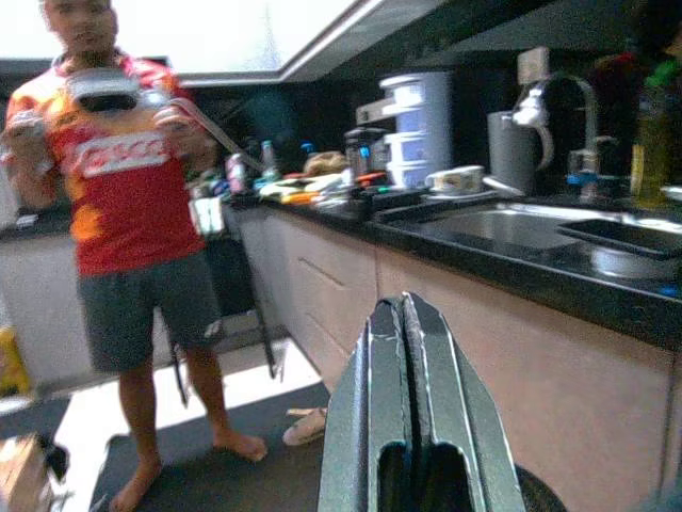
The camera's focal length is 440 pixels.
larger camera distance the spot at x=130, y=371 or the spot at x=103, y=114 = the spot at x=130, y=371
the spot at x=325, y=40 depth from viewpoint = 130.1 cm
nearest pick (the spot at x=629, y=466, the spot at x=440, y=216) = the spot at x=629, y=466
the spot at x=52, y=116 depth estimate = 98.3 cm
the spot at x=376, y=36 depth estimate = 129.0 cm
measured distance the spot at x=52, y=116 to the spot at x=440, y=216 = 93.4 cm
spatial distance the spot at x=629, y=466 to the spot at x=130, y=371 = 114.2 cm
